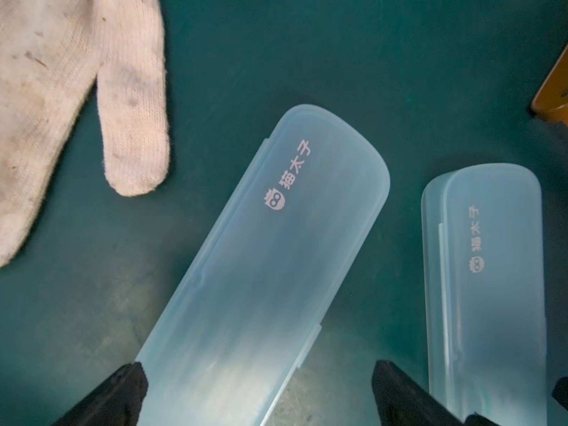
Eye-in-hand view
Give me the depth of the pale blue case located at (229, 342). (Unit: meters) Round it. Just the number.
0.12

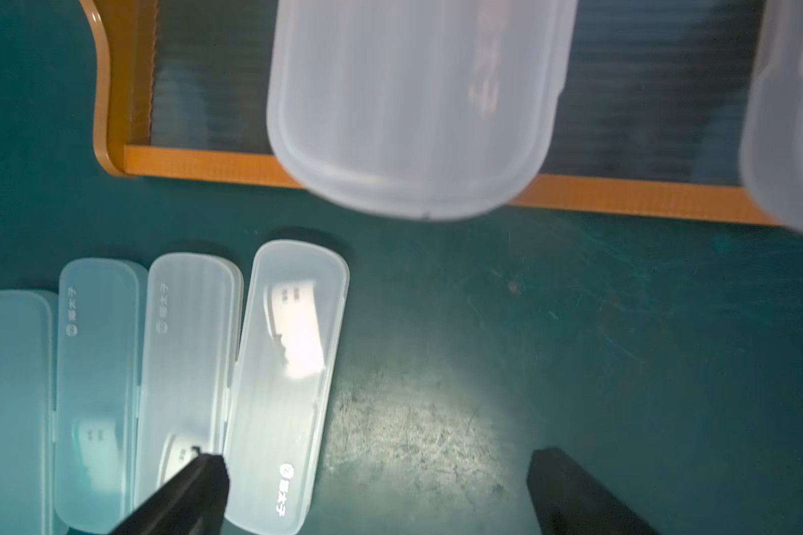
Give me the depth of the labelled blue case located at (18, 523). (Unit: meters) Round it. Just the number.
0.30

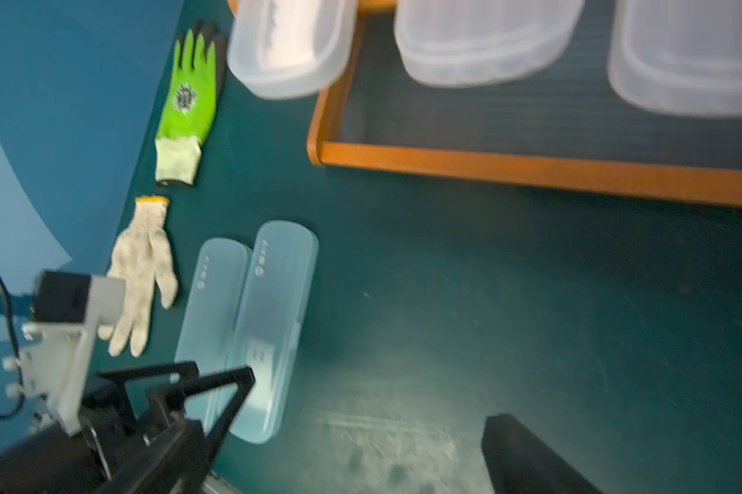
Give me the depth of the labelled blue case located at (286, 247). (Unit: meters) Round it. Just the number.
0.34

